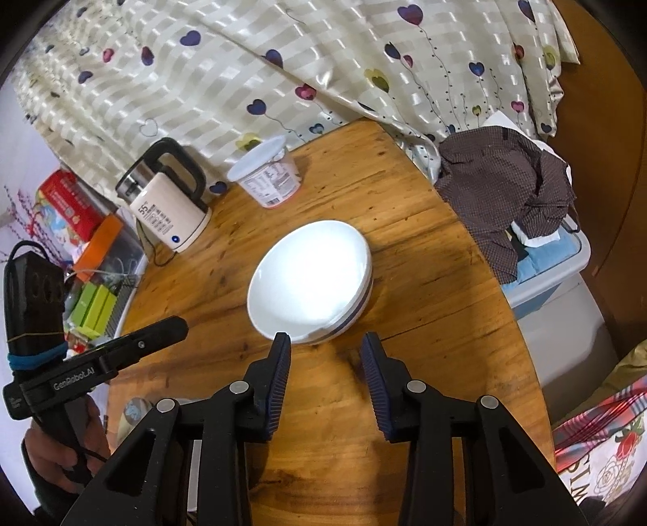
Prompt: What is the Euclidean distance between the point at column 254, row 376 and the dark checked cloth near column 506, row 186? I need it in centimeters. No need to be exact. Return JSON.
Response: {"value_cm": 58}

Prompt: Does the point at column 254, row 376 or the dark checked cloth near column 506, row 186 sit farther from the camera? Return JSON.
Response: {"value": "dark checked cloth near column 506, row 186"}

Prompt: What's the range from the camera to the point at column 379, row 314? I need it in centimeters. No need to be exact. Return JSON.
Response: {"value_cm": 21}

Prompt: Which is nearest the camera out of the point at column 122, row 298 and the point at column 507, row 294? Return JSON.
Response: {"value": "point at column 507, row 294"}

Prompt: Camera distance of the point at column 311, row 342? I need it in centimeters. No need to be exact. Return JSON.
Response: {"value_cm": 17}

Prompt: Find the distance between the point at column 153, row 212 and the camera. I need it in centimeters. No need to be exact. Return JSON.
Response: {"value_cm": 44}

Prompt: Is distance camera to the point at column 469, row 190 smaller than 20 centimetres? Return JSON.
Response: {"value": false}

